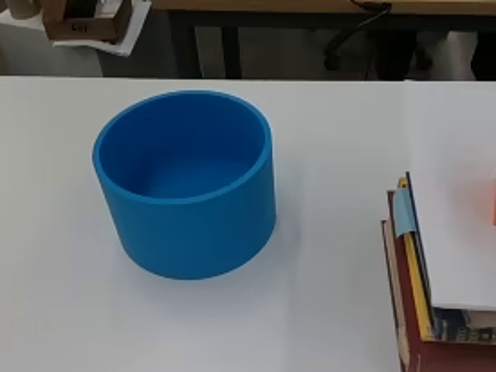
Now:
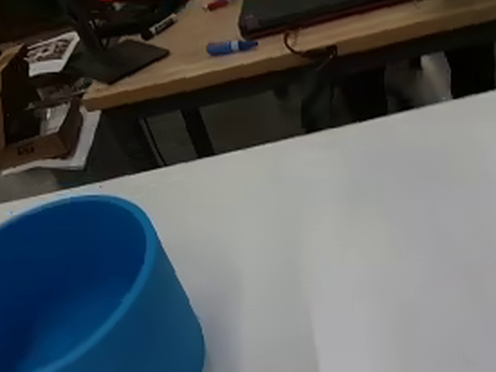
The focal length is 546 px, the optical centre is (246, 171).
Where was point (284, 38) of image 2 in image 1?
out of view
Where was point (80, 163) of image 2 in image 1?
[126, 51]
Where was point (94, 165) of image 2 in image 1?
[136, 56]
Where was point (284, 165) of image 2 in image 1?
[345, 103]
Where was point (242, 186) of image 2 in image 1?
[310, 112]
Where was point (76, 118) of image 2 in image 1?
[127, 8]
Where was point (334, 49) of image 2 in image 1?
[388, 7]
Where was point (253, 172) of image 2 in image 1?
[319, 103]
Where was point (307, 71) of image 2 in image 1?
[358, 21]
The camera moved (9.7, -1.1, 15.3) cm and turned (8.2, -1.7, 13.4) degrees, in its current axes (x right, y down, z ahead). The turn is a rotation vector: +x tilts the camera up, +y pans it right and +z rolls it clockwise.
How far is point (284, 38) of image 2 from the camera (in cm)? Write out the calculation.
Same point in image 1: out of view, so can't triangulate
Estimated depth ≈ 110.4 cm
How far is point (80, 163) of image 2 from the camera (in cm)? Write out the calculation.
Same point in image 1: (126, 51)
Lens distortion: small
Without the rotation = (126, 51) rotated by (-8.2, 1.7, -13.4) degrees = (130, 159)
Shift in x = 130 − 80 = 50 px
Pixels from centre = 130 − 246 = -116 px
Depth = (focal length × move right − pixels from centre × move ahead) ÷ shift = (546 × 9.7 − (-116) × 15.3) ÷ 50 = (5296.2 − (-1774.8)) ÷ 50 = 7071 ÷ 50 = 141.4 cm
